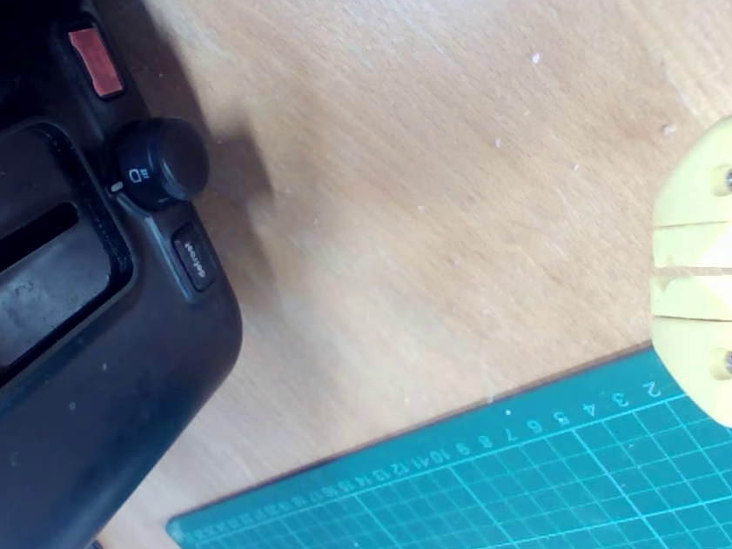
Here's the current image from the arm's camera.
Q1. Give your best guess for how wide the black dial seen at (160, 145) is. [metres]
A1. Around 0.038 m

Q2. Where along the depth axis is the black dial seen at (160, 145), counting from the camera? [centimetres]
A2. Around 25.3 cm

